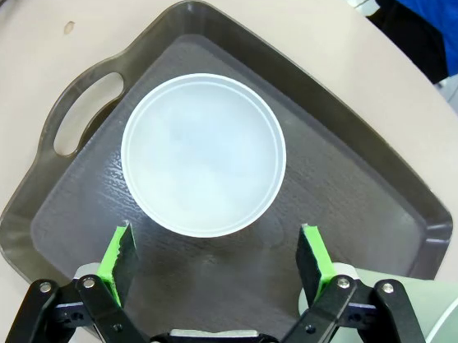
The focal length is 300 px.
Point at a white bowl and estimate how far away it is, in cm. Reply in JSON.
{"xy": [203, 154], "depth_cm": 24.5}
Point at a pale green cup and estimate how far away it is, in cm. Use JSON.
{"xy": [430, 309], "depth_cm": 10.1}
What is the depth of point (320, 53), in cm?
29.2
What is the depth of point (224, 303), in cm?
23.4
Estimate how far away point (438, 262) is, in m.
0.249
